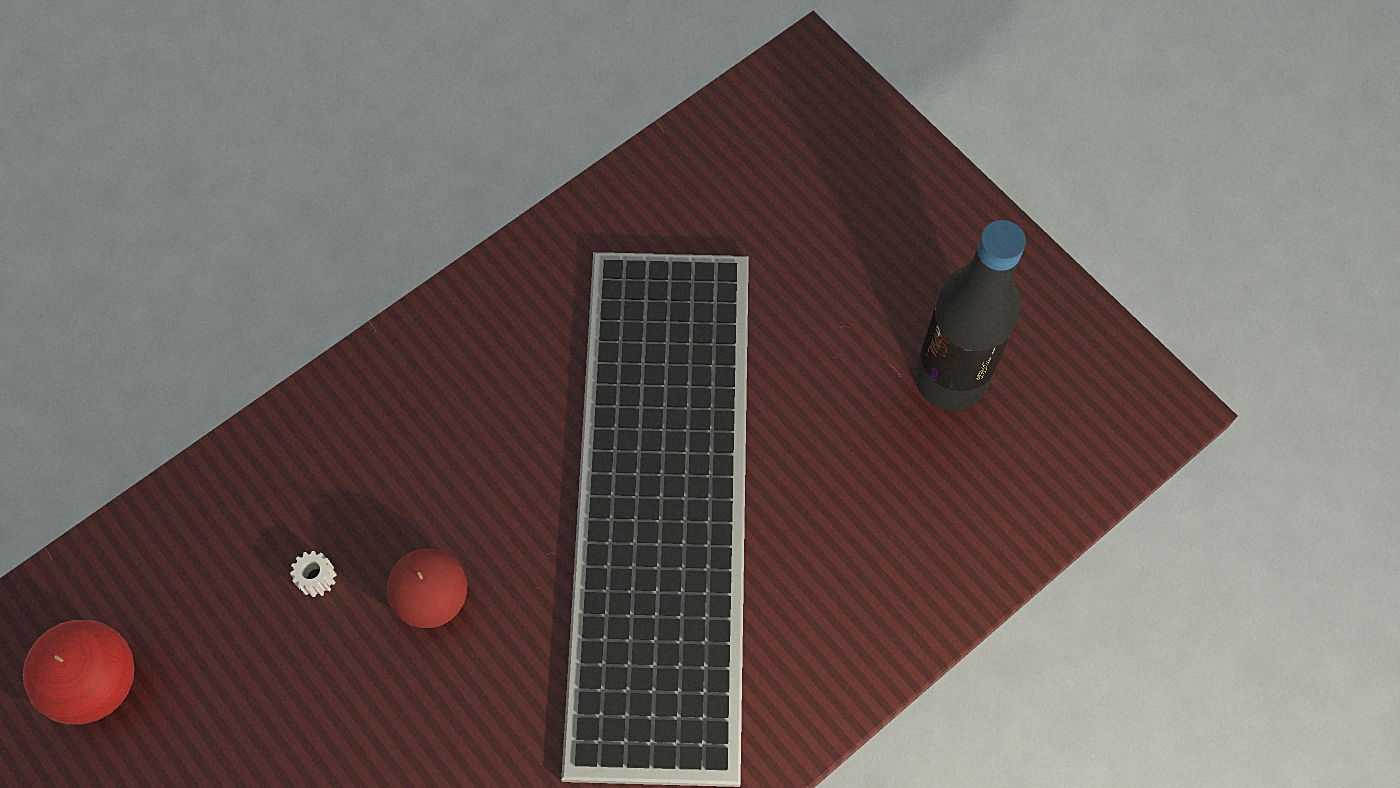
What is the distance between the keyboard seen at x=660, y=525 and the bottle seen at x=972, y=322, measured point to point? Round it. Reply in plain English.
From the keyboard seen at x=660, y=525 to the bottle seen at x=972, y=322 it is 1 ft.
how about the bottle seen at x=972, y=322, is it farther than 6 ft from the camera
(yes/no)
No.
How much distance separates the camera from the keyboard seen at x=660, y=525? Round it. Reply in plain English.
The z-distance from the camera to the keyboard seen at x=660, y=525 is 4 ft.
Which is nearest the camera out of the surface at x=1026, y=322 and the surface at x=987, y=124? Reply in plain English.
The nearer to the camera, of the surface at x=1026, y=322 and the surface at x=987, y=124, is the surface at x=1026, y=322.
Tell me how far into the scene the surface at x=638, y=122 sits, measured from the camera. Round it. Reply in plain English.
In camera coordinates, the surface at x=638, y=122 has a depth of 7 ft.
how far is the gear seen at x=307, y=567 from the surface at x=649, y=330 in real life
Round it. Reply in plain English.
The direct distance between the surface at x=649, y=330 and the gear seen at x=307, y=567 works out to 1 ft.
